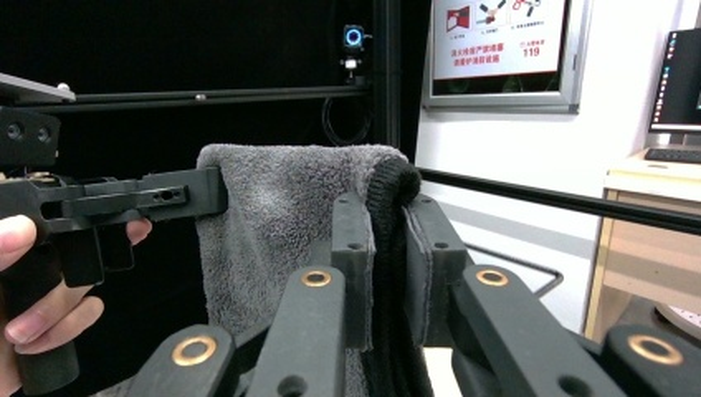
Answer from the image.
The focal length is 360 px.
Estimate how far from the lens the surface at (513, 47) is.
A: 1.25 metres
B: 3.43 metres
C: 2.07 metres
A: 1.25 metres
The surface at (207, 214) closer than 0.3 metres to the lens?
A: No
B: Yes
B: Yes
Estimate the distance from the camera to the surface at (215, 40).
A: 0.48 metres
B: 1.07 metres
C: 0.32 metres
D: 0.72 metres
B: 1.07 metres
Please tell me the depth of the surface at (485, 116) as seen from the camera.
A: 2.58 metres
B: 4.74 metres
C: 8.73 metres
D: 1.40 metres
D: 1.40 metres
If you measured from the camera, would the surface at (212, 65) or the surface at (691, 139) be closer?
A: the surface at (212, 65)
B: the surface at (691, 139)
A: the surface at (212, 65)
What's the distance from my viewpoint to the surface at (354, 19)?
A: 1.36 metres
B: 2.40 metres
A: 1.36 metres
